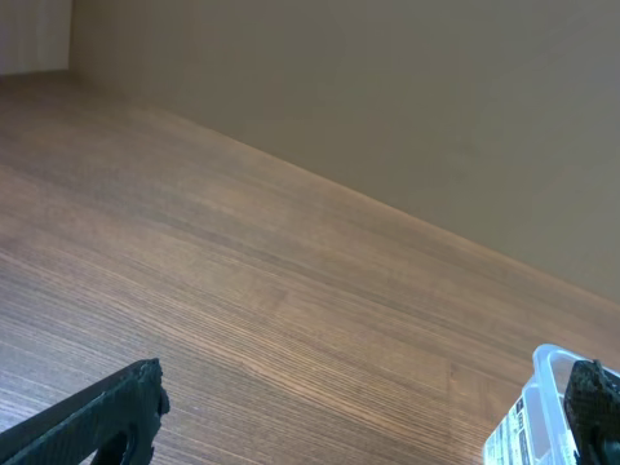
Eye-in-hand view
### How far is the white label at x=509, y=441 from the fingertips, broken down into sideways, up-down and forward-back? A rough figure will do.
right 10 cm / down 18 cm / forward 12 cm

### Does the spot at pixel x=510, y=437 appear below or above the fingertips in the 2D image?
below

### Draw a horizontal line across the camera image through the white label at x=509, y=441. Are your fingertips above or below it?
above

